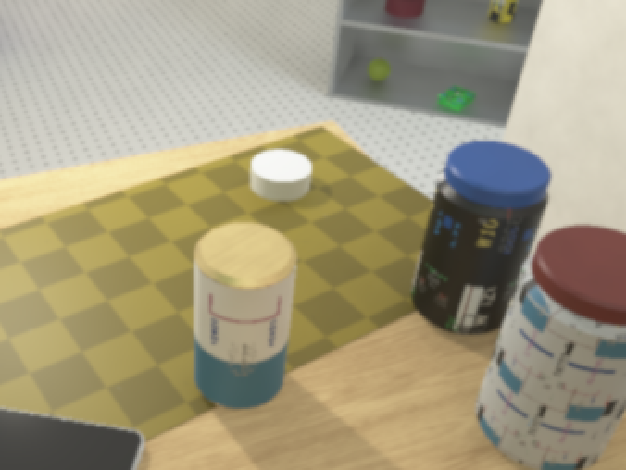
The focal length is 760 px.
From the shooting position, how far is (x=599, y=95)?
90.9 cm

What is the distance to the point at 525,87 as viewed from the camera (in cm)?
100.9

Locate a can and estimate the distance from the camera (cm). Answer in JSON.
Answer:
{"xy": [241, 313], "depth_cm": 47.7}

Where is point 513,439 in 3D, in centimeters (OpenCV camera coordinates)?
(12.9, 13.4, 51.7)

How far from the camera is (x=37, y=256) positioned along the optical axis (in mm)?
648

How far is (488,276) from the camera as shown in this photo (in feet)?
1.907

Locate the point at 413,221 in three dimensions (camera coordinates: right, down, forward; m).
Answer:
(0.094, -0.013, 0.745)

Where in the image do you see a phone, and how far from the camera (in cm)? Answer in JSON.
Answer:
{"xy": [23, 463], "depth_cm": 46.9}

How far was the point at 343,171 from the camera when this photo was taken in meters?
0.807

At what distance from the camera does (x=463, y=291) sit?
59.2cm

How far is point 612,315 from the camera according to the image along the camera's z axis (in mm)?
443

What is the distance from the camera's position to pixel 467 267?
22.79 inches

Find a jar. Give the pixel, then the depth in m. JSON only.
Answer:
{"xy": [576, 345], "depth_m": 0.456}

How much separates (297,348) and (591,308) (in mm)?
226
